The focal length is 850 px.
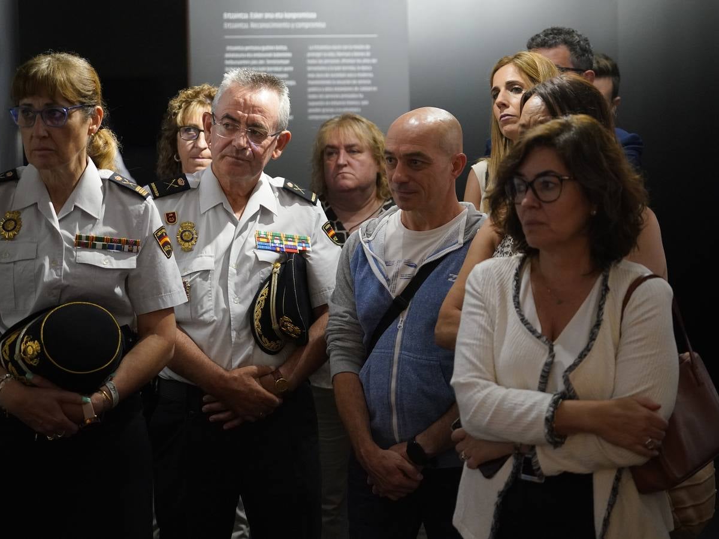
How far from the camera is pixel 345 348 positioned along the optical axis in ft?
8.73

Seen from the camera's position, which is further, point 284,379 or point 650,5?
point 650,5

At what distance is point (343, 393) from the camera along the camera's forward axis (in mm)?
2587

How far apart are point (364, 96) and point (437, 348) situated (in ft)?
7.81

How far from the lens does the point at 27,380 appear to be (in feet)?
7.55

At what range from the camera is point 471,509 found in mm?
2022

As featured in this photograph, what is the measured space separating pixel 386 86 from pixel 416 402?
8.18 ft

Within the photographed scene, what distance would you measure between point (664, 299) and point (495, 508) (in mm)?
609

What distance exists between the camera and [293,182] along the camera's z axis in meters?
4.56

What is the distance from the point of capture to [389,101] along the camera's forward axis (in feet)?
14.9

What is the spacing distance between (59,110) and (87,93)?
102 millimetres

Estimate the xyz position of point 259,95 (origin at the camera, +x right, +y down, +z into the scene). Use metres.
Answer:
(-0.35, -0.60, 2.96)

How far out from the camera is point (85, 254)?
8.00 ft

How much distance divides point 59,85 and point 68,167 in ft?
0.77

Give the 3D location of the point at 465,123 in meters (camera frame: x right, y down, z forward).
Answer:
(0.58, -0.79, 4.61)

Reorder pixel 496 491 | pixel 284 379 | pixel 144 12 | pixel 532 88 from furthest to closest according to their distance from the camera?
1. pixel 144 12
2. pixel 284 379
3. pixel 532 88
4. pixel 496 491

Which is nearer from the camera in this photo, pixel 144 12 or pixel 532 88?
pixel 532 88

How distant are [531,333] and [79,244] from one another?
1313mm

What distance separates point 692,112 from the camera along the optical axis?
464 cm

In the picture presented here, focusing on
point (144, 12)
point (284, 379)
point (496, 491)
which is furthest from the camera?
point (144, 12)

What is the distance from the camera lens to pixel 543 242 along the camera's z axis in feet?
6.36

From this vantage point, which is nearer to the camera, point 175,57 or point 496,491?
point 496,491

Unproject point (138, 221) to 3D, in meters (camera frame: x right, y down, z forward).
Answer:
(-0.66, -0.14, 2.56)
